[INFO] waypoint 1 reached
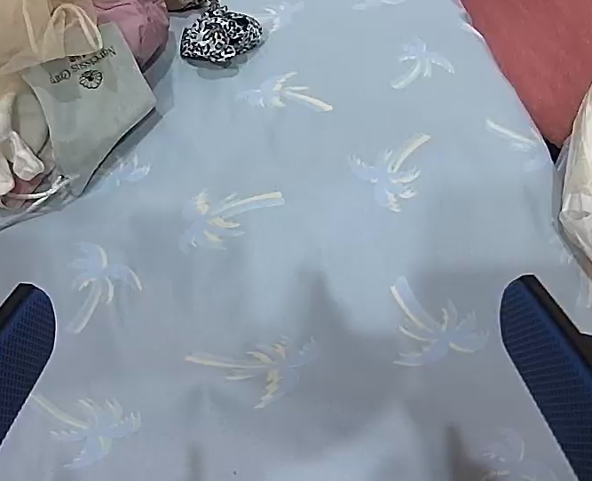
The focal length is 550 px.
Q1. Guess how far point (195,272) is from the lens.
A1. 10.8 inches

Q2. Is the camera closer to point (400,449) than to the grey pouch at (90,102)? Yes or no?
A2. Yes

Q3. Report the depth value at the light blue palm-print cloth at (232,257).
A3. 10.9 inches

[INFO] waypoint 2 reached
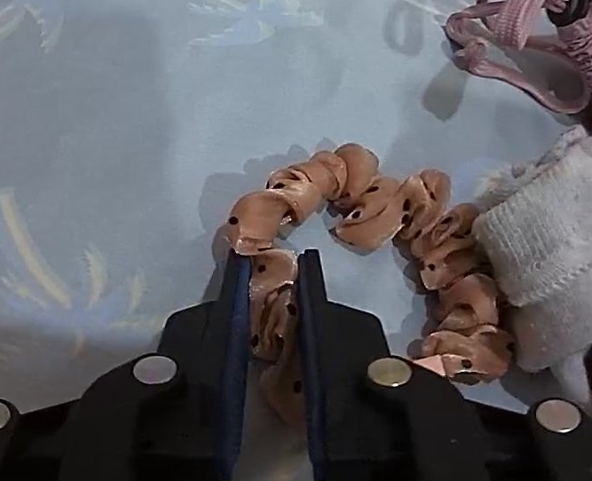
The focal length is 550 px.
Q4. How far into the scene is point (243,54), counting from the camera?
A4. 6.2 inches

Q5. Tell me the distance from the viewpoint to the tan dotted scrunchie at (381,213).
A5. 5.3 inches

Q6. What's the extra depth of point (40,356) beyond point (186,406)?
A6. 1.3 inches

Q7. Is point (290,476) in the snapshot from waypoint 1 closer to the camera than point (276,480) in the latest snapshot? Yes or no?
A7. No

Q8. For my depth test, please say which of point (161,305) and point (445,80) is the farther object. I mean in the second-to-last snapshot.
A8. Point (445,80)

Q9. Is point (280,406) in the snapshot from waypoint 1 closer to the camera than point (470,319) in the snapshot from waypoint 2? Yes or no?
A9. No

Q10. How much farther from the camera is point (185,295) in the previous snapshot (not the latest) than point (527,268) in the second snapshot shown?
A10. 6.1 inches

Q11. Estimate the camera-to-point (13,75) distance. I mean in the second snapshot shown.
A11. 5.4 inches

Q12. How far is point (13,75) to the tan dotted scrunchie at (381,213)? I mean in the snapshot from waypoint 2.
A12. 4.3 inches

